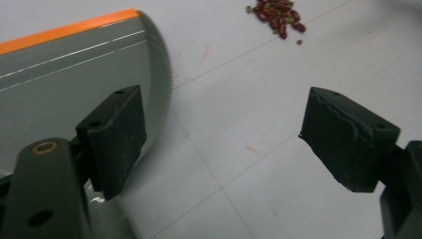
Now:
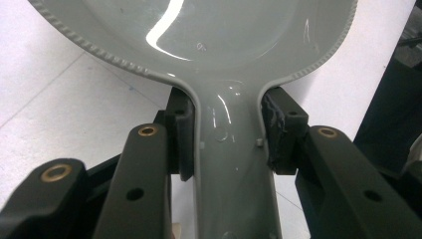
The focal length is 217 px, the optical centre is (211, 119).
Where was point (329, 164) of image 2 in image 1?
on the gripper
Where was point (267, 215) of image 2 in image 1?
out of view
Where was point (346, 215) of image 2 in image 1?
on the gripper
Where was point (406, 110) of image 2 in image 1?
out of view
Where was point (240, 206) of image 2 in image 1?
out of view
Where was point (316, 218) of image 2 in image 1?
on the gripper
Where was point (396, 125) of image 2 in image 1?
out of view
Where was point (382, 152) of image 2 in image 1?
out of view
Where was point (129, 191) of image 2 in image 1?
on the gripper
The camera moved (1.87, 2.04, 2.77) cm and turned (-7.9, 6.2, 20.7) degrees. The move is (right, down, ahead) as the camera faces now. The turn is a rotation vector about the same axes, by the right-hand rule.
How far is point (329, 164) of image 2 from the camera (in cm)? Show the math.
In image 1: it moves with the camera, so can't triangulate
Estimated depth ≈ 6.3 cm
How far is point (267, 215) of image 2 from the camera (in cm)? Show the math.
In image 1: out of view, so can't triangulate
Estimated depth ≈ 8.2 cm
